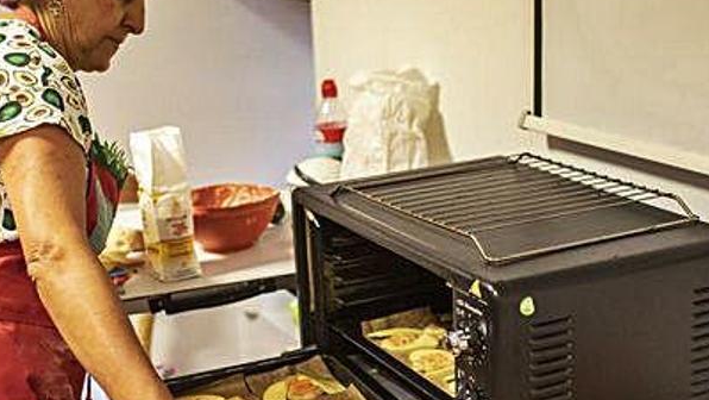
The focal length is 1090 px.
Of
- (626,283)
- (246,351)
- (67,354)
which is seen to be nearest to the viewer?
(626,283)

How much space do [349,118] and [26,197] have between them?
100 cm

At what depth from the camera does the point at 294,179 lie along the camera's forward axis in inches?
82.8

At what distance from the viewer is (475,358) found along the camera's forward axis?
1.05 m

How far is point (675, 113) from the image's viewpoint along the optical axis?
4.27 ft

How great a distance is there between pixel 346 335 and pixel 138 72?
5.64 feet

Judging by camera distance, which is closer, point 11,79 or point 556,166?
point 11,79

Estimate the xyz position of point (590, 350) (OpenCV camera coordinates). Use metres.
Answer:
(0.23, 0.14, 1.06)

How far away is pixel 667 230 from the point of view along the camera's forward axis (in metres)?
1.15

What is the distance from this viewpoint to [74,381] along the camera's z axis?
133 centimetres

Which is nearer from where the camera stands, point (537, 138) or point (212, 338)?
point (537, 138)

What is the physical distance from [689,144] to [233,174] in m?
1.94

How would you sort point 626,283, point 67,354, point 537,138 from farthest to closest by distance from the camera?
point 537,138 > point 67,354 > point 626,283

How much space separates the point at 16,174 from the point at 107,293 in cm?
17

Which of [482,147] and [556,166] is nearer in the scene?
[556,166]

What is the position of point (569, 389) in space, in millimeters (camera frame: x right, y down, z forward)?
(206, 182, 1056)

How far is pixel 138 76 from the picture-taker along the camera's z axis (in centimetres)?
294

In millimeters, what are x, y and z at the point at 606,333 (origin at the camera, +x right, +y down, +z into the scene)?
(242, 129, 1062)

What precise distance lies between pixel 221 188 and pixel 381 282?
812 mm

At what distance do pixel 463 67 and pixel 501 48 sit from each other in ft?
0.44

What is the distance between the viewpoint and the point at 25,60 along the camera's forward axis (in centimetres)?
114

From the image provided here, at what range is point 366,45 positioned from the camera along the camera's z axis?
7.21ft

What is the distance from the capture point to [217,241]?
203 cm
